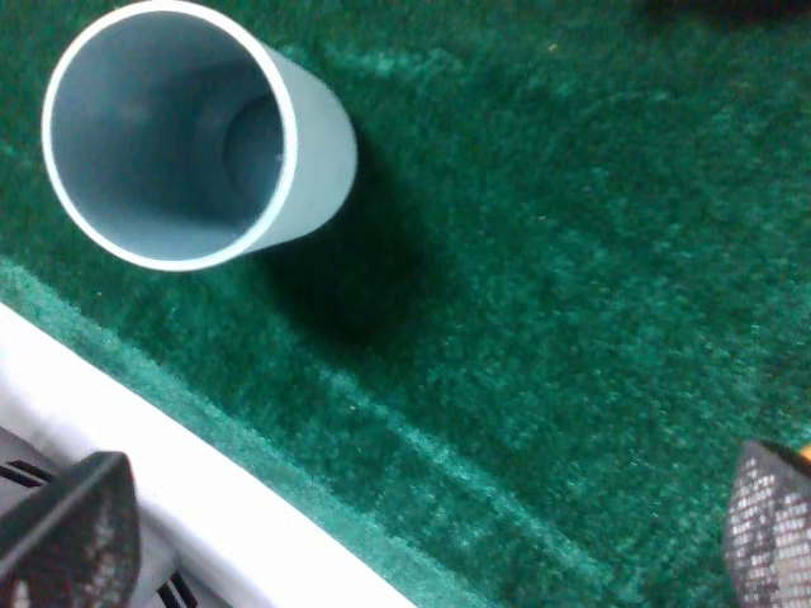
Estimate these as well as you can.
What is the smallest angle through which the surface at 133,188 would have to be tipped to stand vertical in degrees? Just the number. 0
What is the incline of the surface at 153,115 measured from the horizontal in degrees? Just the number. 89
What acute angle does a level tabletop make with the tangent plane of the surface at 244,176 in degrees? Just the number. 2
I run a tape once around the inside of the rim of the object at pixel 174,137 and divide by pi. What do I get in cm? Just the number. 7
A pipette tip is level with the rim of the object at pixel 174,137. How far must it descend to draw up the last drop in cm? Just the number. 10
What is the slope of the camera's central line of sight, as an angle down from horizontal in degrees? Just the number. 77
